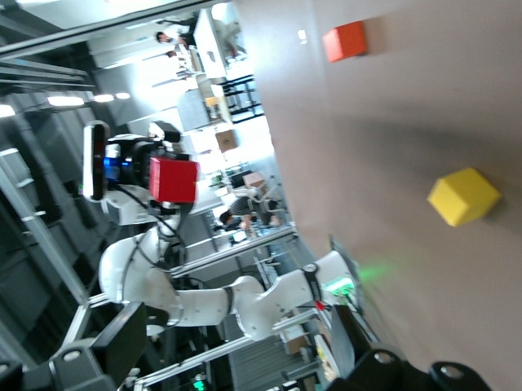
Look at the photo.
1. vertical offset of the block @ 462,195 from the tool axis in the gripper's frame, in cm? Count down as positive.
-3.5
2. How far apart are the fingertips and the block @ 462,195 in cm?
34.4
